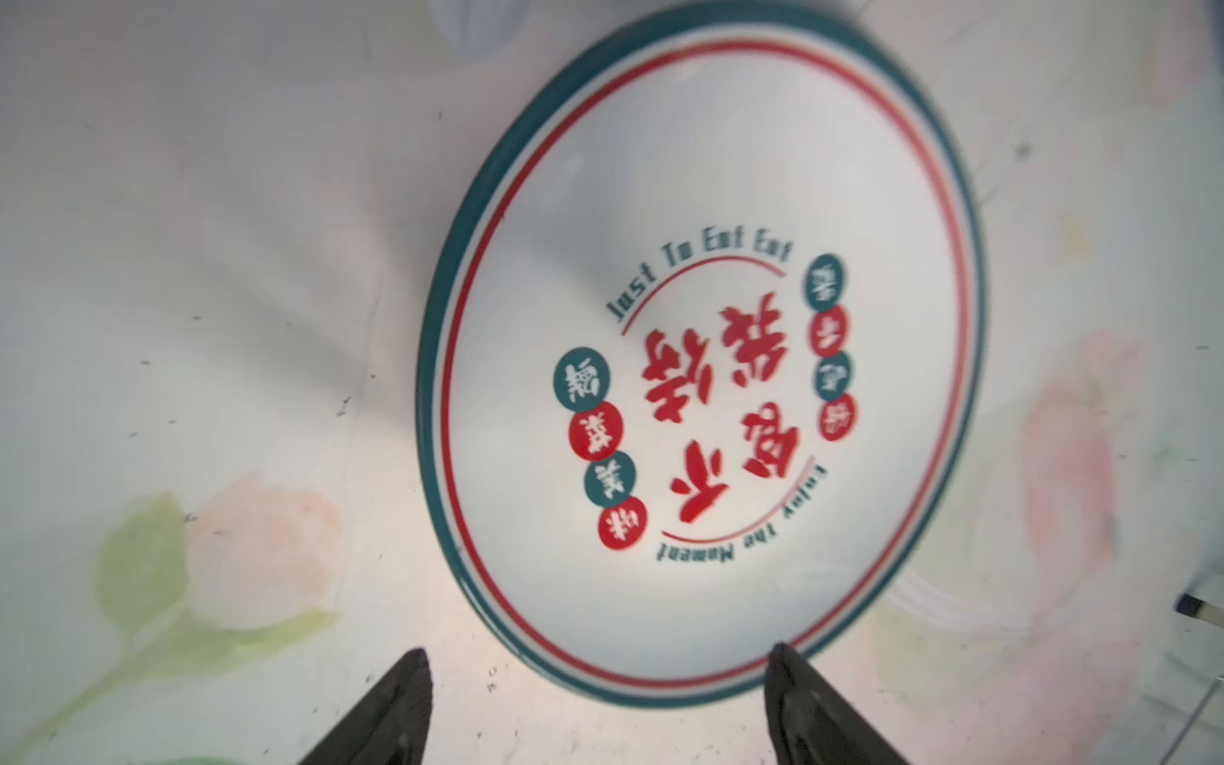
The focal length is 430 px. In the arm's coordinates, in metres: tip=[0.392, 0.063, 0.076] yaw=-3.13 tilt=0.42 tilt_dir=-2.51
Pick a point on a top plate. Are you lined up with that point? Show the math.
Top plate: pixel (703, 333)
Spot straight below the gripper: (551, 548)
Error right in the picture ≈ 0.058 m
Error up in the picture ≈ 0.060 m
Picture right, in the arm's axes = (cos(yaw), sin(yaw)) = (cos(-3.13), sin(-3.13)) = (-1.000, -0.012)
Picture up, in the arm's axes = (-sin(yaw), cos(yaw)) = (0.012, -1.000)
Move = error right × picture right + error up × picture up = 0.058 × (-1.000, -0.012) + 0.060 × (0.012, -1.000) = (-0.057, -0.061) m
New position = tip + move = (0.392, 0.063) + (-0.057, -0.061) = (0.335, 0.002) m
Length of the move = √((-0.057)² + (-0.061)²) = 0.083 m
Lined up (within 0.02 m)? 0.083 ≥ 0.02, so no
